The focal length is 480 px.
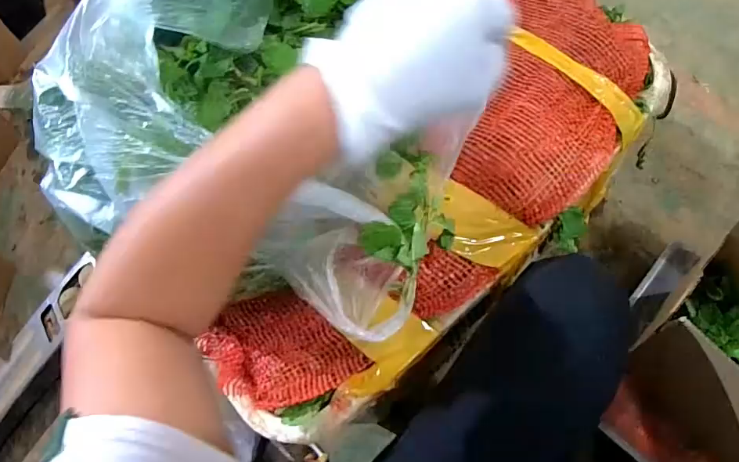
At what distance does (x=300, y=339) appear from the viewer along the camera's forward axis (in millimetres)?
459

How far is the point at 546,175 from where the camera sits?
428 mm

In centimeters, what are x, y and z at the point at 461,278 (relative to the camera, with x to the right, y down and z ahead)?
(8.6, 4.4, 44.2)

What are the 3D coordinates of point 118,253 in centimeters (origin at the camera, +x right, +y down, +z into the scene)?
(-12.9, 1.1, 22.2)

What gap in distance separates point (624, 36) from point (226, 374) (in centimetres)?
57.5

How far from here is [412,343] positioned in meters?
0.443

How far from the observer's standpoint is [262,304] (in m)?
0.494

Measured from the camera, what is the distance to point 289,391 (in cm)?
42.7

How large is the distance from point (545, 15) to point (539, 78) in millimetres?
88

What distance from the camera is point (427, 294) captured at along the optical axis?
1.445 feet

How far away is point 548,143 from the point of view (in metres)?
0.432

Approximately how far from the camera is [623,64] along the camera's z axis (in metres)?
0.456

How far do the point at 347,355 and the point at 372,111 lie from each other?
0.298 meters

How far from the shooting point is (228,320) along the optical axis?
1.637 ft

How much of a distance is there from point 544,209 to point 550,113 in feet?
0.324

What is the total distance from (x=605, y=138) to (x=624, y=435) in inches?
16.86

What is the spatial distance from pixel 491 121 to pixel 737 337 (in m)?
0.393

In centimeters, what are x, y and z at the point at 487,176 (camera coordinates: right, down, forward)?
(11.2, -5.2, 44.6)
